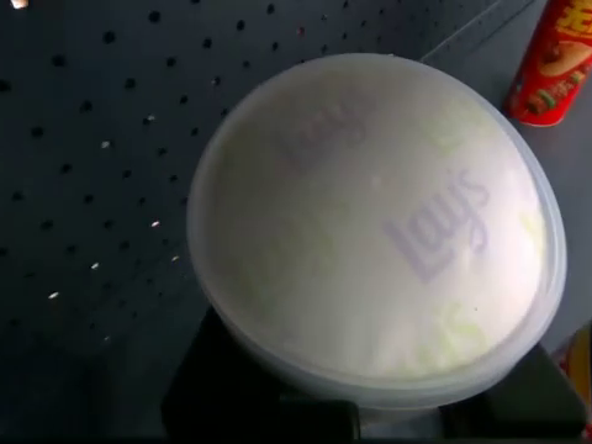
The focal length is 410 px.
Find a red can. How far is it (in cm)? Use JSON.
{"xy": [560, 62], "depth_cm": 38.5}
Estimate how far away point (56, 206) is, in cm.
21.9
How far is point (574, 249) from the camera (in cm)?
34.6
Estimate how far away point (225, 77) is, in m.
0.256
